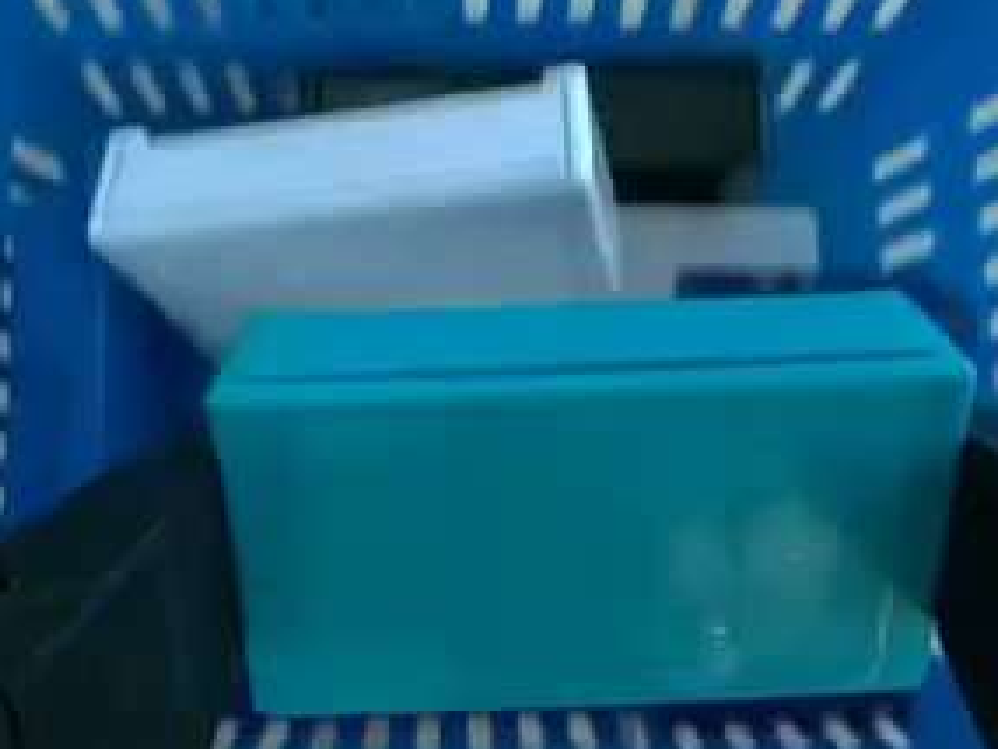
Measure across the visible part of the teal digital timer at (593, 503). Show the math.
Actual span ≈ 3.7 cm
Opposite edges: (587, 305), (600, 704)
Span in the image = √((600 − 587)² + (704 − 305)²) = 399 px
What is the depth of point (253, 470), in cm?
9.4
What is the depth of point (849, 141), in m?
0.165
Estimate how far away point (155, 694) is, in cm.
8.0
